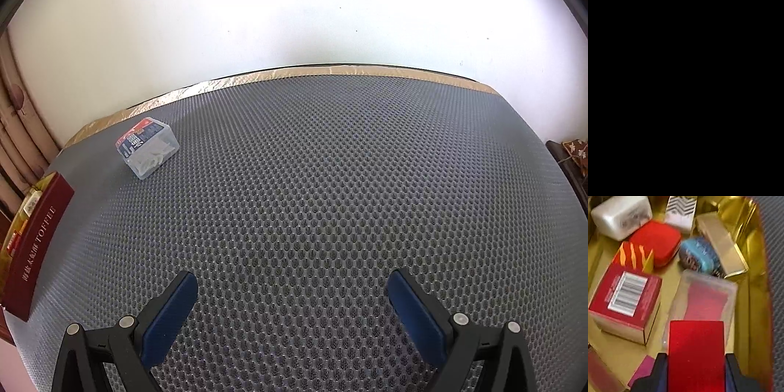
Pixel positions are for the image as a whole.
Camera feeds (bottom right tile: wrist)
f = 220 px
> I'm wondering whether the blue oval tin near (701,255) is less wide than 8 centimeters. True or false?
true
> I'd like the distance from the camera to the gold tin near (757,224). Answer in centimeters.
~21.1 centimeters
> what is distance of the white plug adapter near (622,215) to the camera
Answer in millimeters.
~200 millimeters
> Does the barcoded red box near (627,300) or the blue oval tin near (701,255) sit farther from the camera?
the blue oval tin
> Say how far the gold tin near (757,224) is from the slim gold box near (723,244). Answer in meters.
~0.041 meters
